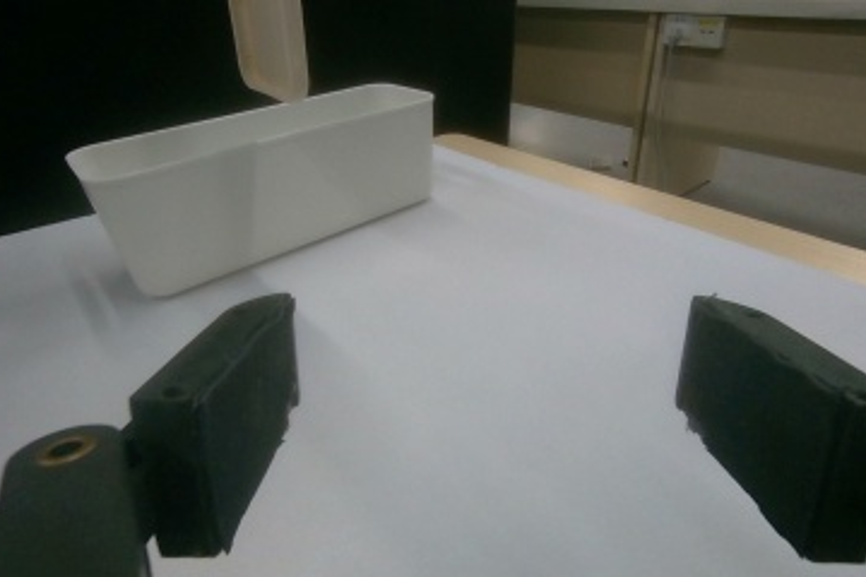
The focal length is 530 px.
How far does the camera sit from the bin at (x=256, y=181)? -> about 382 mm
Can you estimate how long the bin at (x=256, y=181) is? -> about 262 mm
